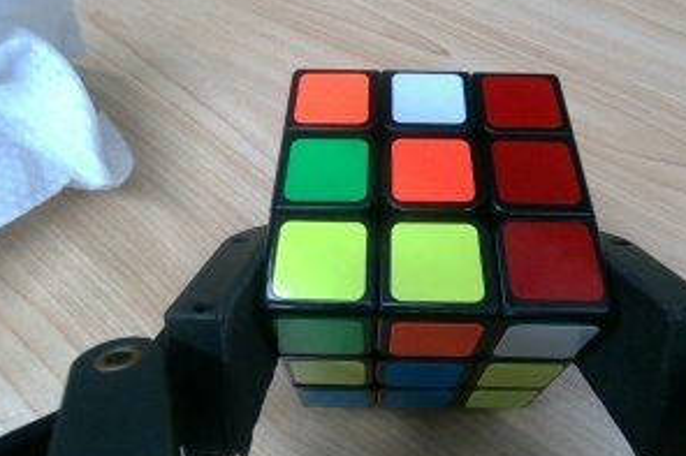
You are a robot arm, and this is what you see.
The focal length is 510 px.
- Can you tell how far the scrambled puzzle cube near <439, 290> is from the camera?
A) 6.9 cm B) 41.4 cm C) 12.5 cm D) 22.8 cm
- A
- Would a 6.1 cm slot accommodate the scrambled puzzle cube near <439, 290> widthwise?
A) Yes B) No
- A
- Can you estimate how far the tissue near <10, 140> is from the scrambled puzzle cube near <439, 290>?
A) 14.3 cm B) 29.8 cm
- A
